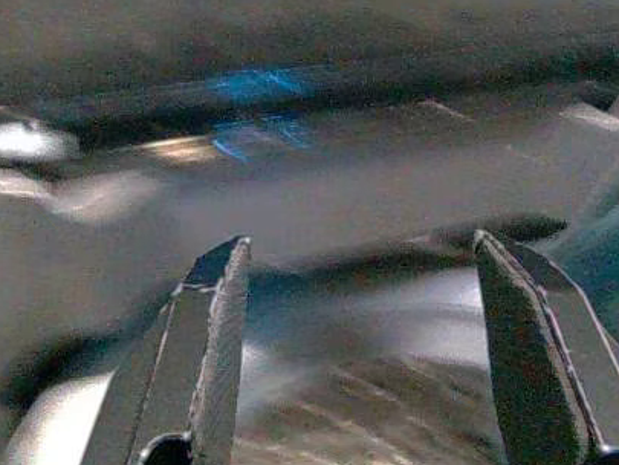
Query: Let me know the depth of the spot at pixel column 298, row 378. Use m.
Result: 0.422 m.
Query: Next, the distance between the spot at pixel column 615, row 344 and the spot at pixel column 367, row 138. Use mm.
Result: 235 mm.
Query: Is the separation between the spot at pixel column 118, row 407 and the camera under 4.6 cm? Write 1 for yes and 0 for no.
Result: 0
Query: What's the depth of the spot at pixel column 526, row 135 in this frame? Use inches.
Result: 12.6 in.
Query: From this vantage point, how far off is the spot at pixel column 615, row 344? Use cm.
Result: 8.0 cm.
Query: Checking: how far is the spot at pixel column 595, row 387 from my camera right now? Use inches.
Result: 2.9 in.
